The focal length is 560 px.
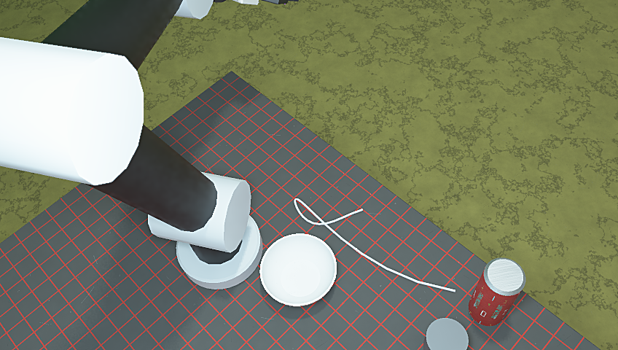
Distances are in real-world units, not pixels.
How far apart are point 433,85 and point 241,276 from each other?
53.76 inches

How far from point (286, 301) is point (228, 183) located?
20.9 cm

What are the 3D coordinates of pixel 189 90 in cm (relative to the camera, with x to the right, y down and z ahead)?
(-45.1, -32.1, 210.5)

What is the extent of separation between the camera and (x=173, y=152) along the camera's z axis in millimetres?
625

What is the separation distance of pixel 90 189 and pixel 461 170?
1.208m

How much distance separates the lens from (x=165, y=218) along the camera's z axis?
67.2 cm

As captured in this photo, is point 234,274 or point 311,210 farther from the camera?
point 311,210

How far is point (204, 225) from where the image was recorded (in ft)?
2.460

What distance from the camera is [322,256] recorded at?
0.885m

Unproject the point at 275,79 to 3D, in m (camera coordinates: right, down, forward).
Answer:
(-0.125, -0.362, 2.101)

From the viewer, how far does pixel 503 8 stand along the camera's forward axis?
7.244 feet

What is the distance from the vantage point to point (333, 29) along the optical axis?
87.39 inches

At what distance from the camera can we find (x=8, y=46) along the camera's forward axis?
1.394 ft

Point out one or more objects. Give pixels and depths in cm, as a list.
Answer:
- can [496, 291]: 71.6 cm
- bowl [298, 270]: 89.1 cm

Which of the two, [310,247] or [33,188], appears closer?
[310,247]

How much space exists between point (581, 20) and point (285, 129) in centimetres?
162.6

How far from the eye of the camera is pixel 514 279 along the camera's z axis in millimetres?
720

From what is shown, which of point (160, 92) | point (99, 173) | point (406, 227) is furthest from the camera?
point (160, 92)
